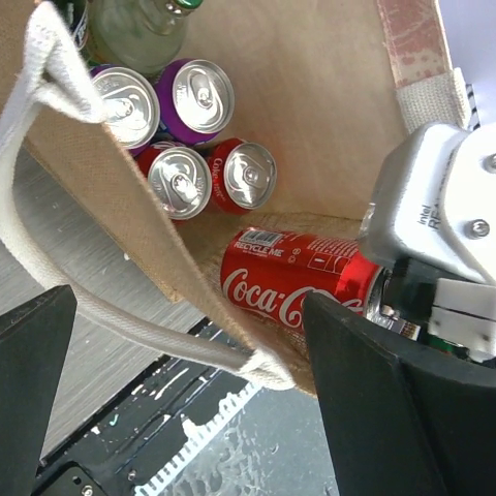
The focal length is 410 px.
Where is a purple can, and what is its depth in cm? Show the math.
Pixel: (194, 88)
Endpoints: (191, 59), (198, 142)
Size in the image = √((198 − 191)² + (142 − 59)²) = 83 px
Physical size ≈ 5.9 cm
Depth = focal length × physical size / size in the image = 410 × 5.9 / 83 = 29.1 cm
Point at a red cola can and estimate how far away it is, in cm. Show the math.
Pixel: (178, 175)
Endpoints: (159, 142), (200, 211)
Size in the image = √((200 − 159)² + (211 − 142)²) = 80 px
Physical size ≈ 6.0 cm
Depth = focal length × physical size / size in the image = 410 × 6.0 / 80 = 30.8 cm
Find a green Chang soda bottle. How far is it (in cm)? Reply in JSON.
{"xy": [136, 35], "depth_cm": 26.2}
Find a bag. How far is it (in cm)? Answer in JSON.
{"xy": [307, 66], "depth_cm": 29.3}
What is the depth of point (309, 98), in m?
0.30
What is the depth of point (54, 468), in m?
0.40
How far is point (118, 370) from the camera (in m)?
0.42
